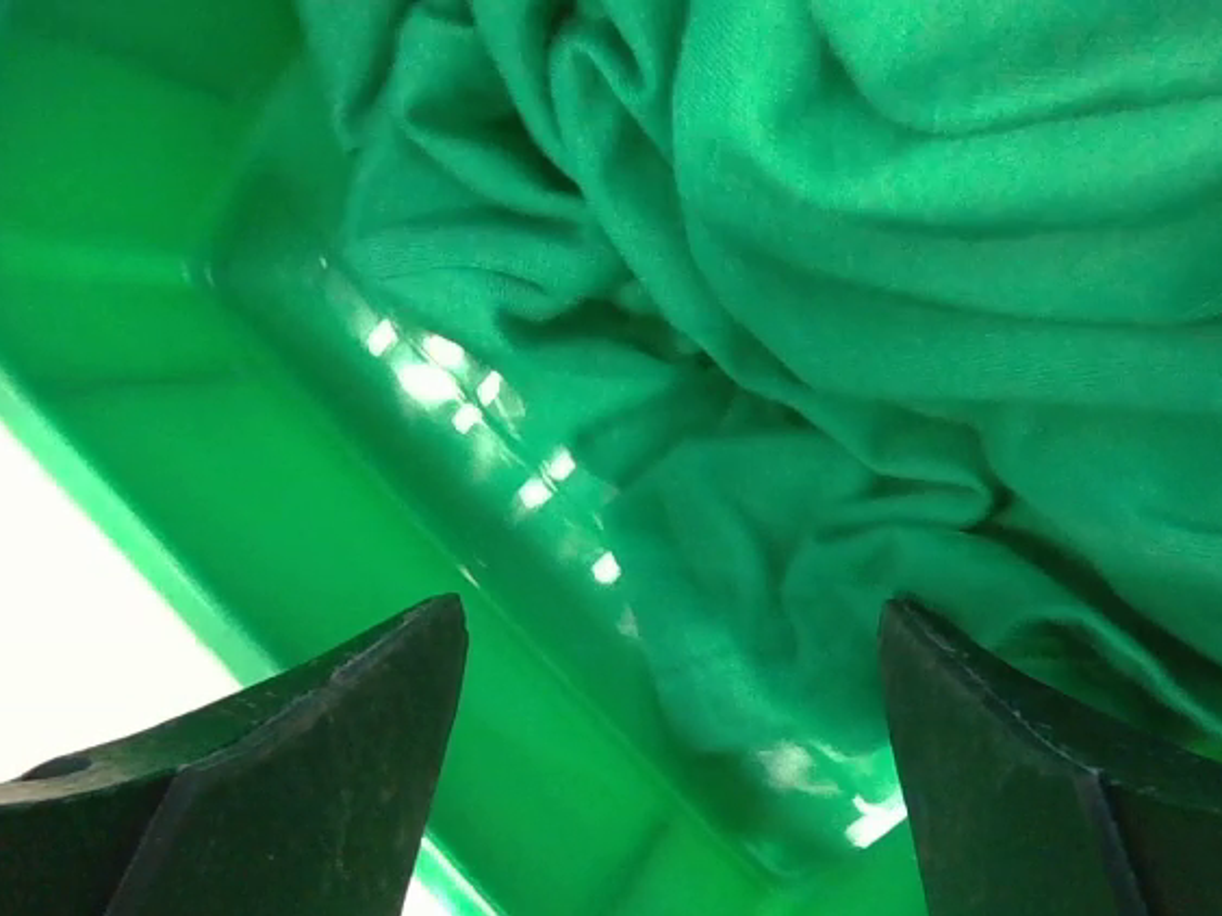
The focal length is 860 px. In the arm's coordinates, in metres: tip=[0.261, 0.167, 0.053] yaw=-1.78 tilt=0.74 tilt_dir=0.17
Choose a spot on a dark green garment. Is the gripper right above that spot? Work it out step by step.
Dark green garment: pixel (966, 261)
Going straight down, the gripper lands at: (704, 592)
Error right in the image ≈ 0.048 m
Error up in the image ≈ 0.056 m
Image right, in the arm's axes = (cos(yaw), sin(yaw)) = (cos(-1.78), sin(-1.78)) = (-0.208, -0.978)
Image up, in the arm's axes = (-sin(yaw), cos(yaw)) = (0.978, -0.208)
Move = error right × image right + error up × image up = 0.048 × (-0.208, -0.978) + 0.056 × (0.978, -0.208) = (0.045, -0.059) m
Target = tip + move = (0.261, 0.167) + (0.045, -0.059) = (0.306, 0.108) m
Length of the move = √(0.045² + (-0.059)²) = 0.074 m
Lined up (within 0.02 m)? 0.074 ≥ 0.02, so no
